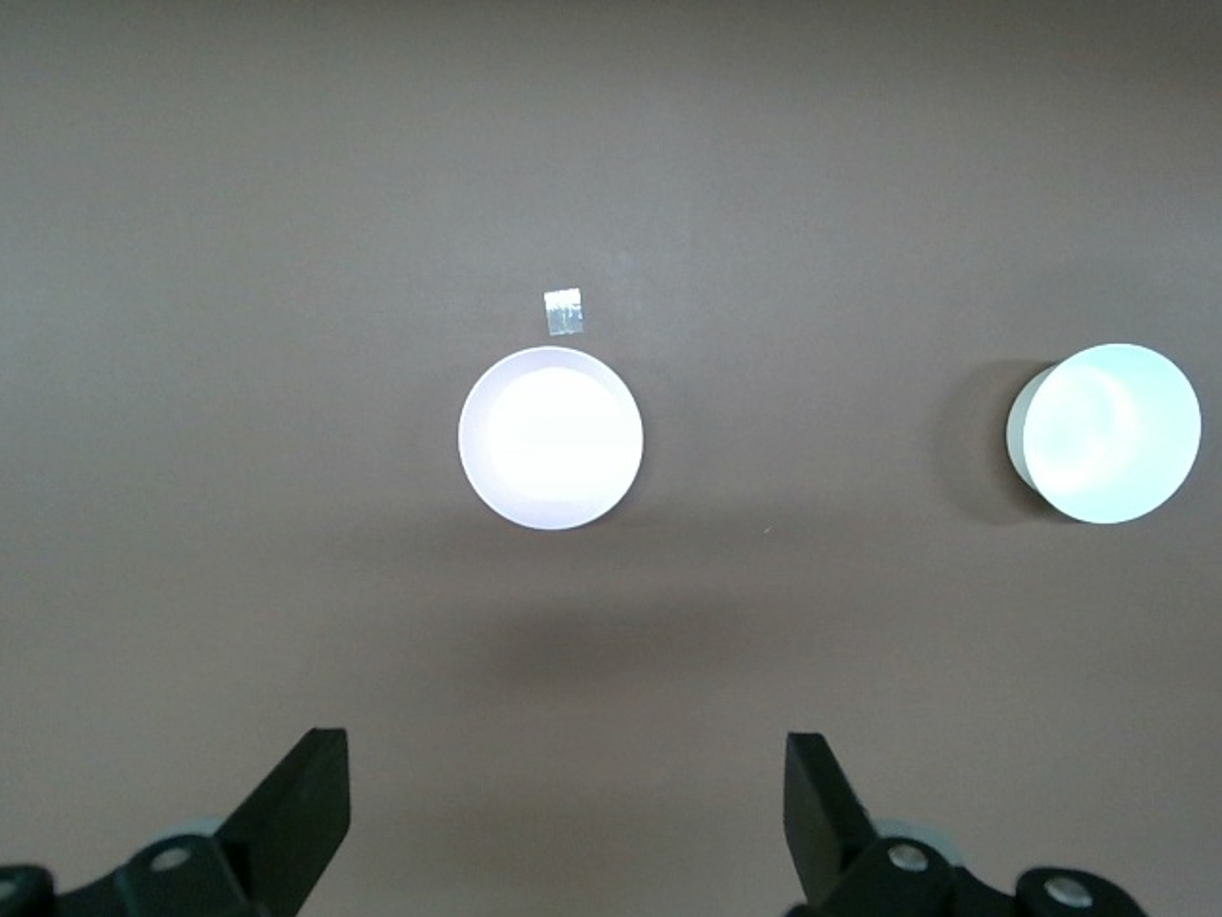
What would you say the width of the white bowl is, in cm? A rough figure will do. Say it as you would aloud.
Twelve centimetres

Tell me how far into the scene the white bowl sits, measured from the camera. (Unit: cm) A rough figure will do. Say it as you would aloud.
Fifty-one centimetres

